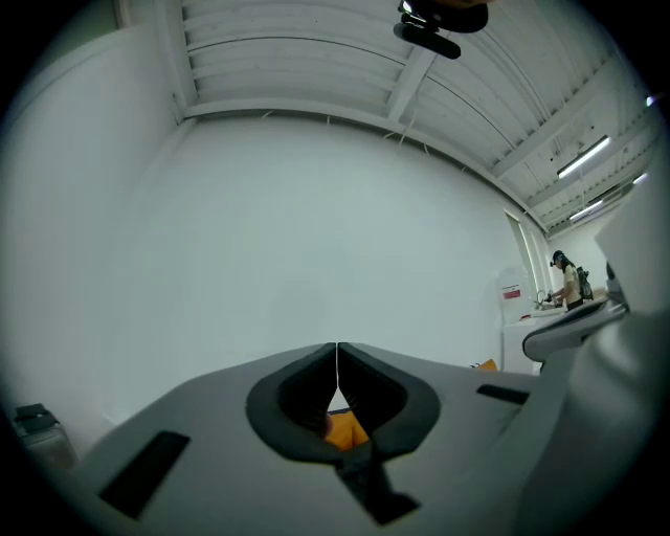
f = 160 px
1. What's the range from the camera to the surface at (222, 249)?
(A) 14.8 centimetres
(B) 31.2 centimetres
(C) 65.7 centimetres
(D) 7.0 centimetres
C
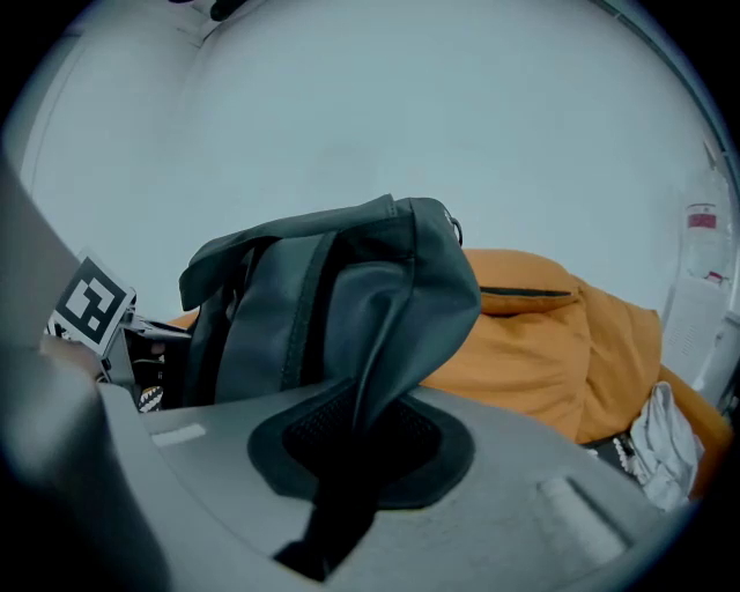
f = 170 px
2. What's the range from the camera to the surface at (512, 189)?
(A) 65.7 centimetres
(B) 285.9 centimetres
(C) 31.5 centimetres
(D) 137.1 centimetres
C
